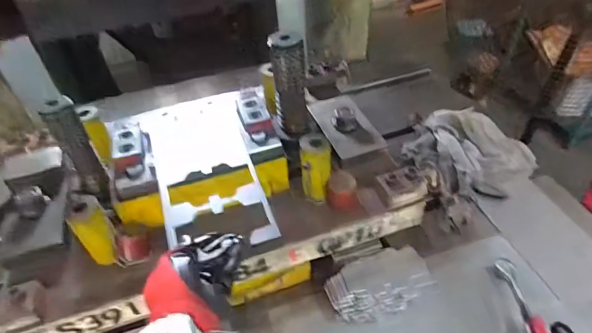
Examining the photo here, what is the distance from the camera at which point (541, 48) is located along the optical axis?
86.25 inches

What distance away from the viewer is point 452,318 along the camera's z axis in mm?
594

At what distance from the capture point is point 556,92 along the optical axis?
87.99 inches

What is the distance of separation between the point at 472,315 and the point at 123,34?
208.8 cm

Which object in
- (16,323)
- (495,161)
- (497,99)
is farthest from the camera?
(497,99)

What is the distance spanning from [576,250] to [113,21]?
2139mm

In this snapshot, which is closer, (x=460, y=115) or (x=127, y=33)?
(x=460, y=115)

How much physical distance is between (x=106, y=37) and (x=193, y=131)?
1.799 meters

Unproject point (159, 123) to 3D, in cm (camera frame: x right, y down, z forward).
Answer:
(-20.3, -6.4, 61.4)

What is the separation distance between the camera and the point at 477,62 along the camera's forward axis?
2557 millimetres

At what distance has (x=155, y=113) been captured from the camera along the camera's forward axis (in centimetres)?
63.7

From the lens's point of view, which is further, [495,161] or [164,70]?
[164,70]

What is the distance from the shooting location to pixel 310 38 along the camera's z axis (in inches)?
40.65

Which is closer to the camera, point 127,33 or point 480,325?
point 480,325

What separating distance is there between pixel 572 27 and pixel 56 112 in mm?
2377

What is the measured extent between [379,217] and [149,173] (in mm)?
319

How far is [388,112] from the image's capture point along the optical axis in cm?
97.0

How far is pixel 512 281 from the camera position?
0.601 m

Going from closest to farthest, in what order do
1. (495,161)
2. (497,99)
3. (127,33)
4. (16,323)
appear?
1. (16,323)
2. (495,161)
3. (127,33)
4. (497,99)

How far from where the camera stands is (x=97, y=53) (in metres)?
2.080

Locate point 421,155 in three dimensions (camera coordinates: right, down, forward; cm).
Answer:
(24.7, -2.1, 81.2)

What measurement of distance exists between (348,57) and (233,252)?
31.29 inches

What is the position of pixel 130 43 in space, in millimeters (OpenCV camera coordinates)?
(-866, -645, 2155)
